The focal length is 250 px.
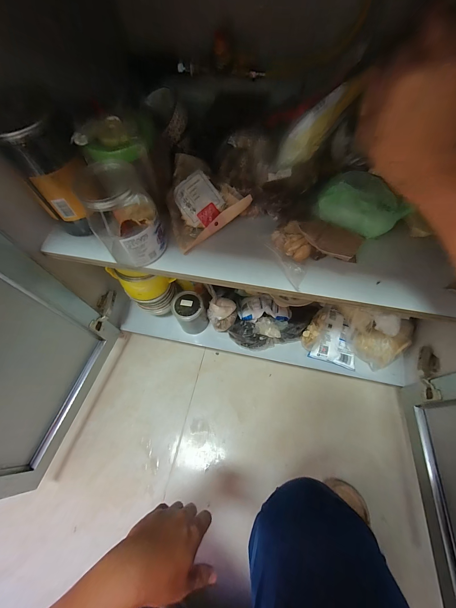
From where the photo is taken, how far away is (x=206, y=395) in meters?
0.722

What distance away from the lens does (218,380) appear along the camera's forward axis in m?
0.738

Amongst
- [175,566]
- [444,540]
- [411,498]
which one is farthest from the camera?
[411,498]

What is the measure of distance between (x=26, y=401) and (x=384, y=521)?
847 mm

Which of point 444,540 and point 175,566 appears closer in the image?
point 175,566

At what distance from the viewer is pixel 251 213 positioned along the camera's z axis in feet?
1.479

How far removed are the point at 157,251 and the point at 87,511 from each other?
65.0 centimetres

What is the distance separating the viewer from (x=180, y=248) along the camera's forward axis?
17.43 inches

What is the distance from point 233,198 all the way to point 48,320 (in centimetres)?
45.5

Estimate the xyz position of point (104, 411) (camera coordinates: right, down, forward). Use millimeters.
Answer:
(-343, 299, 698)

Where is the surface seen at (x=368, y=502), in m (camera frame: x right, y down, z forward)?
(0.333, 0.471, 0.597)

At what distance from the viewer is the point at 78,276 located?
58.4 cm

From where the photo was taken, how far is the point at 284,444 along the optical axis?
0.658 metres

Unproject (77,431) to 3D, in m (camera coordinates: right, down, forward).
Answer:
(-0.410, 0.347, 0.688)

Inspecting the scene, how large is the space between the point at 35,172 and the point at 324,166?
0.475 m

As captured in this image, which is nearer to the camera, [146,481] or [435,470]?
[435,470]

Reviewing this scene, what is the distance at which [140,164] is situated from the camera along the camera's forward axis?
0.383 meters

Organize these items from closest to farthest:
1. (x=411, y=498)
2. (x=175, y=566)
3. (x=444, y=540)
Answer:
(x=175, y=566) < (x=444, y=540) < (x=411, y=498)

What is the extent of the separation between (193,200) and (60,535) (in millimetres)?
803

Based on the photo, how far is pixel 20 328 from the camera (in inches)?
19.18

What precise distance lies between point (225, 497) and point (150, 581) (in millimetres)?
392

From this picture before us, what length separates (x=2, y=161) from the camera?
0.383m

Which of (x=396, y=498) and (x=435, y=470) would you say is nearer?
(x=435, y=470)
